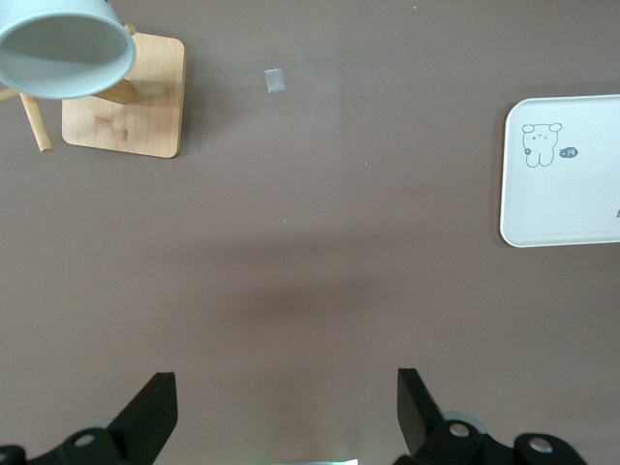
1. Could you estimate how much farther pixel (193, 46) is from the camera than pixel (571, 451)? Reply in plain English.
Around 41.8cm deeper.
2. Length of the straight line joining pixel (503, 358) and the tray at pixel (567, 203)? Reply in plain English.
approx 27.1cm
3. I'm trying to tell which is farther from the camera, pixel (503, 358) or pixel (155, 80). Reply in plain English.
Pixel (503, 358), it's more distant.
4. Roughly how far is pixel (571, 451) from pixel (155, 80) in the actual scene? Reply in plain English.
Close to 57.0cm.
5. Please tell me the depth of the tray at pixel (567, 203) as seen from the camera. Reply in plain English.
Looks like 57.2cm.
